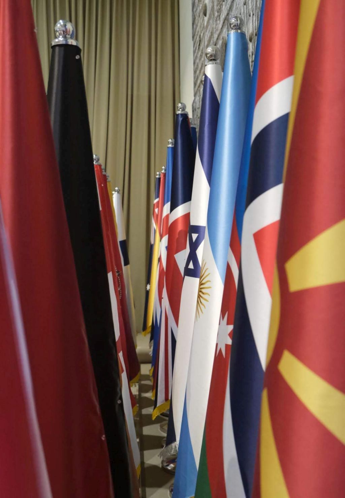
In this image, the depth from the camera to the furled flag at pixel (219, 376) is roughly 203 centimetres.
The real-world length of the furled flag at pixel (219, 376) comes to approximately 150 centimetres.
